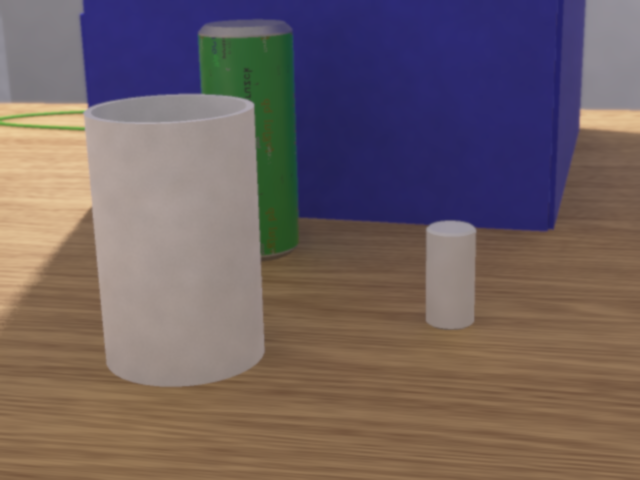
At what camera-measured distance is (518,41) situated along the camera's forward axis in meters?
0.615

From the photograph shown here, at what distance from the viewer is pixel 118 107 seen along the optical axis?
46.1cm

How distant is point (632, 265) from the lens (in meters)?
0.577

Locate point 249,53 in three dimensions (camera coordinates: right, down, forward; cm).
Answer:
(-3.8, -10.1, 56.0)

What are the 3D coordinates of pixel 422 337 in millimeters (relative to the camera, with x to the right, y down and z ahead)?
(48, 46, 485)

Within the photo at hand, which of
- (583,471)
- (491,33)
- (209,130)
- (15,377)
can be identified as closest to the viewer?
(583,471)

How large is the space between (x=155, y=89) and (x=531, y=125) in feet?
0.814

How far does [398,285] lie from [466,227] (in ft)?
0.259

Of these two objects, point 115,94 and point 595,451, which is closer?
point 595,451

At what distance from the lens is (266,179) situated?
0.583 meters

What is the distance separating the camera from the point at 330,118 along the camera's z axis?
661 mm

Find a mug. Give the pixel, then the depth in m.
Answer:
[177, 236], 0.421 m

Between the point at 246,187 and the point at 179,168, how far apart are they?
3.4 cm

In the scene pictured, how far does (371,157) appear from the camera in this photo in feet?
2.170

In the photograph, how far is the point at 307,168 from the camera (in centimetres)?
67.6

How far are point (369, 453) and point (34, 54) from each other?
4.234 meters

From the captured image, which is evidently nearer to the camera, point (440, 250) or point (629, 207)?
point (440, 250)

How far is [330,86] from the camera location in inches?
25.80
